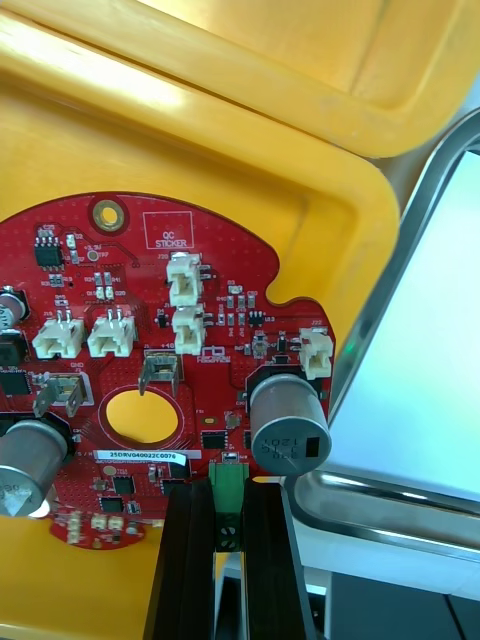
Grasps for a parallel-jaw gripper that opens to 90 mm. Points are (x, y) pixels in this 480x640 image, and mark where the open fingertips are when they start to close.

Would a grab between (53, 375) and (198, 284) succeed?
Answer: No

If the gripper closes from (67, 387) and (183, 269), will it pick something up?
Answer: No

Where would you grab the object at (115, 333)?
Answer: [[78, 279], [100, 380]]

